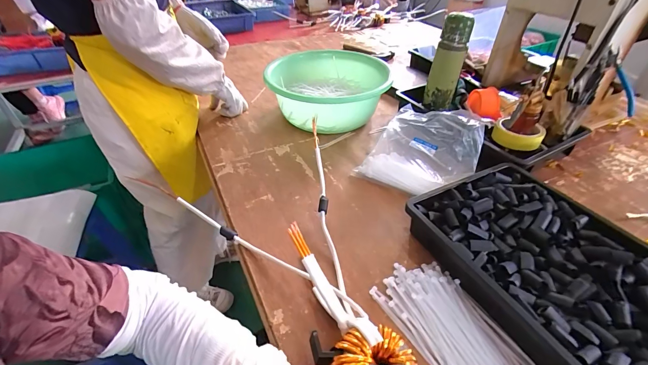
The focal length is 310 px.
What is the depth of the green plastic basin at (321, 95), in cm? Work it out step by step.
Opposite edges: (263, 82), (392, 82)
Physical size ≈ 33.6 cm
Apparent size = 392 - 263 = 129 px
Distance = focal length × physical size / apparent size = 310 × 33.6 / 129 = 80.7 cm
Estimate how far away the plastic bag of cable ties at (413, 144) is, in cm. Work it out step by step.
Opposite edges: (354, 169), (475, 169)
Physical size ≈ 25.3 cm
Apparent size = 475 - 354 = 121 px
Distance = focal length × physical size / apparent size = 310 × 25.3 / 121 = 64.8 cm
